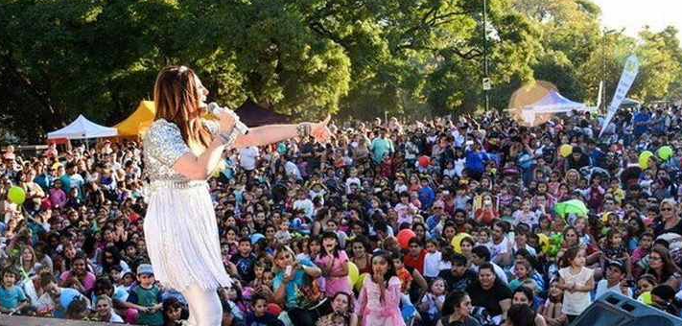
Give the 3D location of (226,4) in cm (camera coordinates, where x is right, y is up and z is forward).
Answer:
(-339, 472, 2227)

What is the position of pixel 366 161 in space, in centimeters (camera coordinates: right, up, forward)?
(48, 3, 1397)

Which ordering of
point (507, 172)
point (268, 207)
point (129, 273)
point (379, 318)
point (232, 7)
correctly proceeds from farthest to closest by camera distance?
point (232, 7)
point (507, 172)
point (268, 207)
point (129, 273)
point (379, 318)

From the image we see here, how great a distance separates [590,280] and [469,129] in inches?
372

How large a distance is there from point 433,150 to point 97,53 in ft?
50.8

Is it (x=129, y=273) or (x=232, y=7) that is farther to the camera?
(x=232, y=7)

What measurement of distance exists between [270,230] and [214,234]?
582cm

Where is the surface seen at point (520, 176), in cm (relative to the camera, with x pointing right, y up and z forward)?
(300, -23, 1259)

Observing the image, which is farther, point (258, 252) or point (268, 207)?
point (268, 207)

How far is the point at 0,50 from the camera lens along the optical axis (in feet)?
89.8

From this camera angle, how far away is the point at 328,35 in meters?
24.5

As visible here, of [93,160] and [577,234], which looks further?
[93,160]

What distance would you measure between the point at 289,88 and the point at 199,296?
21.8m

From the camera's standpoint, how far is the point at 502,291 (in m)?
6.17

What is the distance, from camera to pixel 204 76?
2680cm

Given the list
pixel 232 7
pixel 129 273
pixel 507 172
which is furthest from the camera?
pixel 232 7

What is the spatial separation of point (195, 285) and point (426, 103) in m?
42.7

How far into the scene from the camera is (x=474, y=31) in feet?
85.9

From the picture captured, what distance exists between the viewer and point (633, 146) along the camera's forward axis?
15652 mm

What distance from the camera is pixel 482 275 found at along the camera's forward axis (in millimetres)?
6249

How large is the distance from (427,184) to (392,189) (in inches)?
23.2

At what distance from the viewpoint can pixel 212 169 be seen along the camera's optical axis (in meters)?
2.78

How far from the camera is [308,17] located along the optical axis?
24320mm
